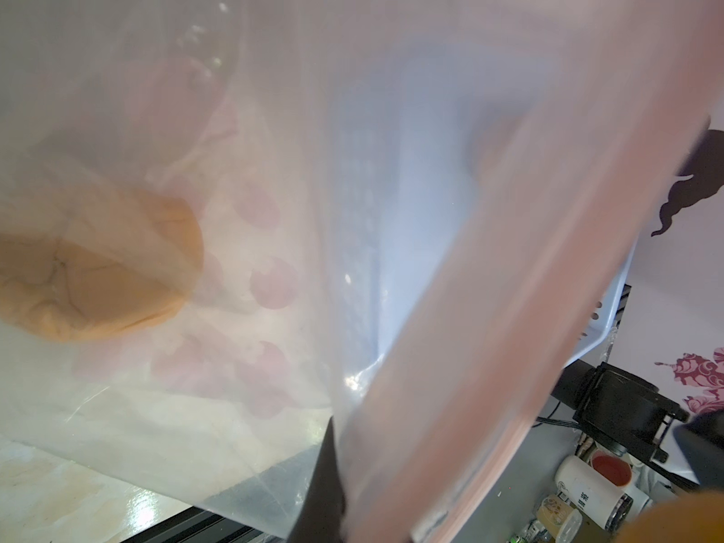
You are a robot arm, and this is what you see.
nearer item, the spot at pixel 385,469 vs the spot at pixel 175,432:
spot at pixel 385,469
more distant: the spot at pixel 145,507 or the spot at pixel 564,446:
spot at pixel 564,446
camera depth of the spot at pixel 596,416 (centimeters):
39.3
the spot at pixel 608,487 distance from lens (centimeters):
67.8
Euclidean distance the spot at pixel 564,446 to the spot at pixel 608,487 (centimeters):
10.1
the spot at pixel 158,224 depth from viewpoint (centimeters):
14.1
